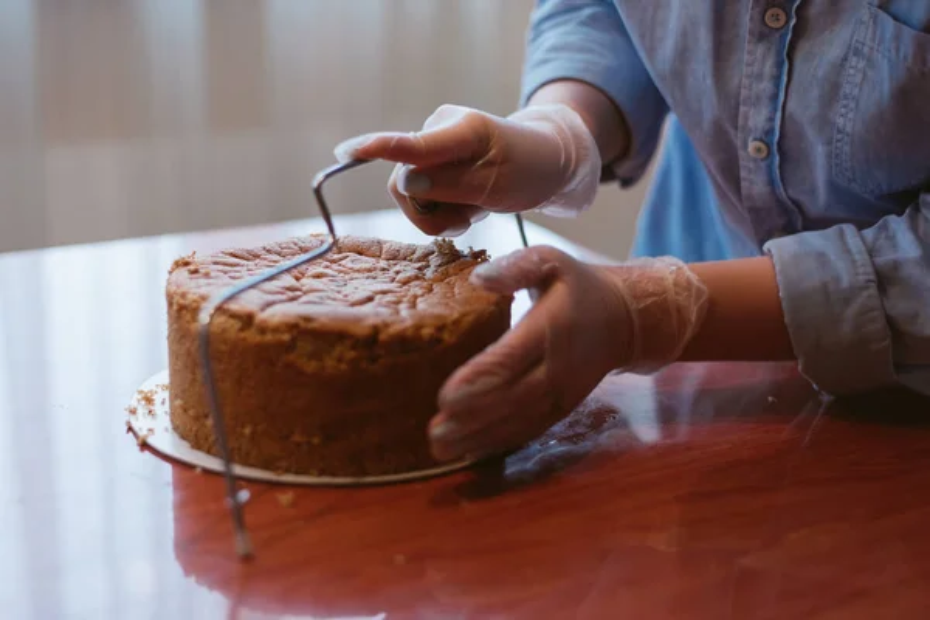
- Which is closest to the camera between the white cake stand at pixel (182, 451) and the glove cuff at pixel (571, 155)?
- The white cake stand.
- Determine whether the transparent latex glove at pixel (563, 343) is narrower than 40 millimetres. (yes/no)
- No.
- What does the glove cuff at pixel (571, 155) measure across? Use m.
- Roughly 0.071 metres.
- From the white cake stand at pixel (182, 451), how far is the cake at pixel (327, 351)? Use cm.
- Roughly 10.8 centimetres.
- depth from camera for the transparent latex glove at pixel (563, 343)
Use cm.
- Roughly 85.4 centimetres.
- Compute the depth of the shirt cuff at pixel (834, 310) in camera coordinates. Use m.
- Roughly 0.917 metres.
